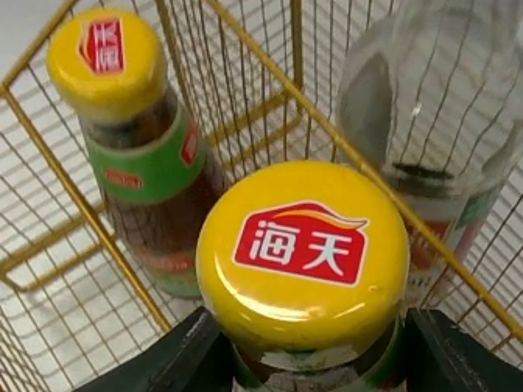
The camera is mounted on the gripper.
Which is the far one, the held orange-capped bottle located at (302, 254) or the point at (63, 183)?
the point at (63, 183)

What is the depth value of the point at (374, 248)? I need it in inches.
around 4 inches

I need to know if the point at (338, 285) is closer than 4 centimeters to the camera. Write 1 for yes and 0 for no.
0

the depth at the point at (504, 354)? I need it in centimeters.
around 34 centimeters

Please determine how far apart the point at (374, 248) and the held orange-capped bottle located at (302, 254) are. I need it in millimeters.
around 11 millimeters

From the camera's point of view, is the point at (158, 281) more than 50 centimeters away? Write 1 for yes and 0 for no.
0

